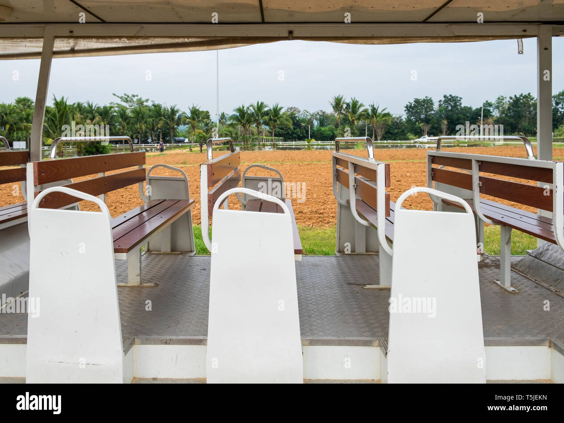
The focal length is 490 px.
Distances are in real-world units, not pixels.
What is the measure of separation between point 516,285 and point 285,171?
554 inches

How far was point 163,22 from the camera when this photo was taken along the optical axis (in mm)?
5082

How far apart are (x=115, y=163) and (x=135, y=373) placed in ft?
8.40

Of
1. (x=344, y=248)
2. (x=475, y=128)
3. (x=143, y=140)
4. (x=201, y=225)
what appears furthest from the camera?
(x=143, y=140)

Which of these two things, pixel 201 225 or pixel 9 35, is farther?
pixel 9 35

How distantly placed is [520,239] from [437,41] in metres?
5.46

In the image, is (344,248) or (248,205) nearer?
(248,205)

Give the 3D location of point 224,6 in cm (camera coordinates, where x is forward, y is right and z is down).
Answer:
(461, -54, -193)

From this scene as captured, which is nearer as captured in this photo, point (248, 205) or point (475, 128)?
point (248, 205)

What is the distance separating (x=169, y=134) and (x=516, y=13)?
21557mm

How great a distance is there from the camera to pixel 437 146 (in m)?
5.69

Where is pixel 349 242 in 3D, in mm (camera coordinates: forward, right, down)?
(5567, 763, 349)

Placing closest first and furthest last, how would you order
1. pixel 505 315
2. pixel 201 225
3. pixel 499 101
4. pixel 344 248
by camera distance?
pixel 201 225, pixel 505 315, pixel 344 248, pixel 499 101

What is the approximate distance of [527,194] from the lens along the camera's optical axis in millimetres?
3436

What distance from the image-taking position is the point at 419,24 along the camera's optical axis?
5110 millimetres

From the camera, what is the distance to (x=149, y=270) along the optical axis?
476cm

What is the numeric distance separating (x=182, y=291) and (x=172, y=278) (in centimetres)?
45

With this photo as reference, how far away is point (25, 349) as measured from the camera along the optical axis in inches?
108

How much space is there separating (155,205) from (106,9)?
1.97 m

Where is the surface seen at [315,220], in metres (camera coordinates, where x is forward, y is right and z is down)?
(10.37, 0.70, 0.18)

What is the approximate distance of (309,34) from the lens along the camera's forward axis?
16.7 ft

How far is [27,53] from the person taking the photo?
5.71 metres

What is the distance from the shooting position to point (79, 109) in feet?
81.7
